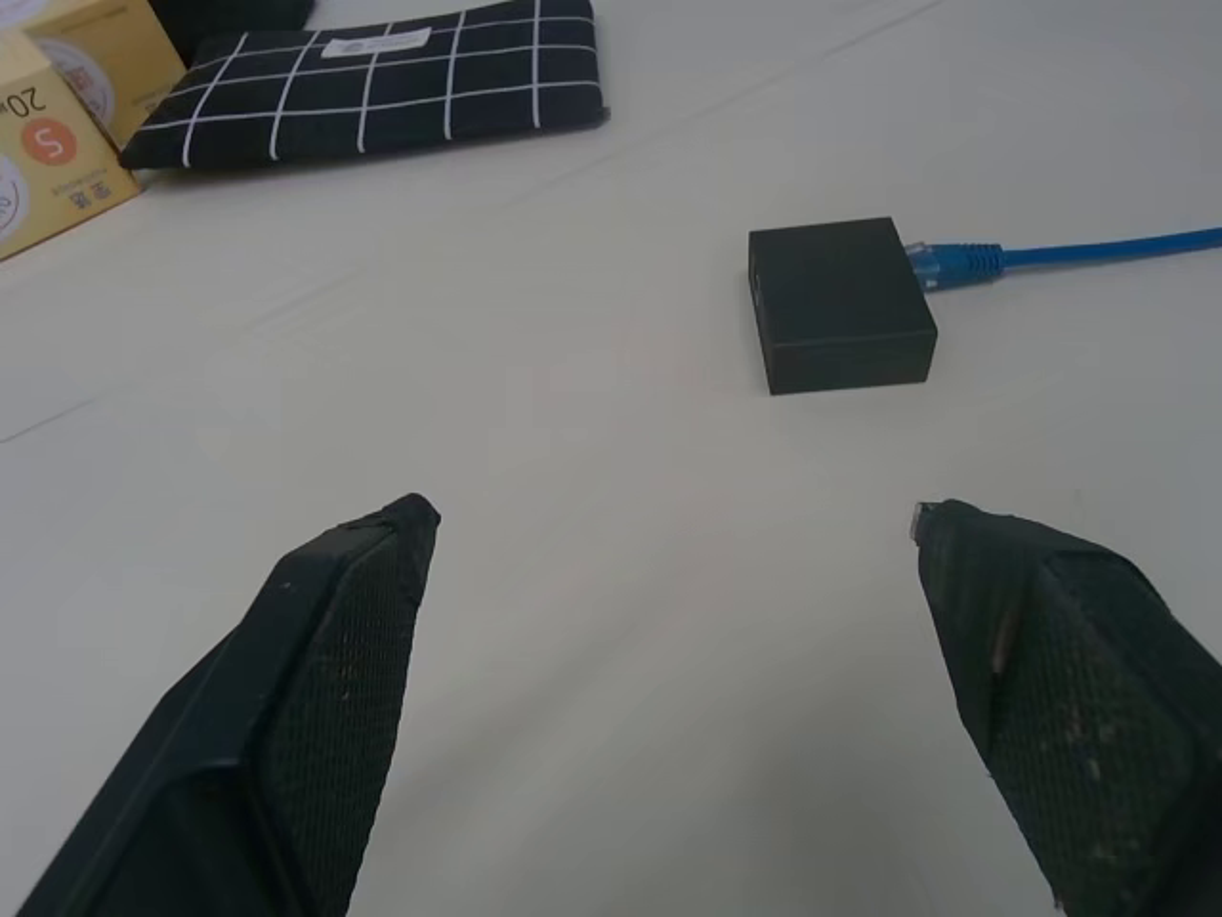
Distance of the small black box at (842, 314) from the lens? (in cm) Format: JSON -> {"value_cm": 20.3}
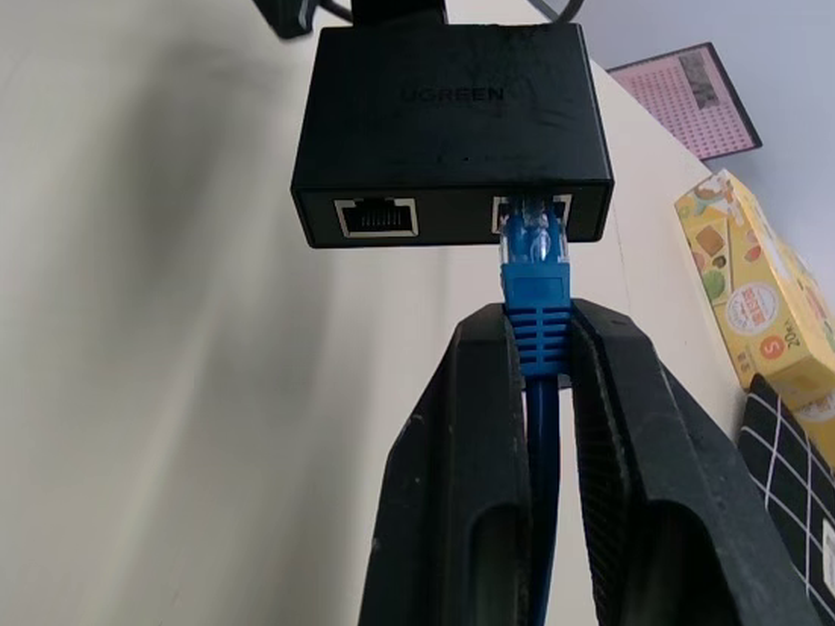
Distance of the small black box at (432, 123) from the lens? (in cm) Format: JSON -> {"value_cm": 12.4}
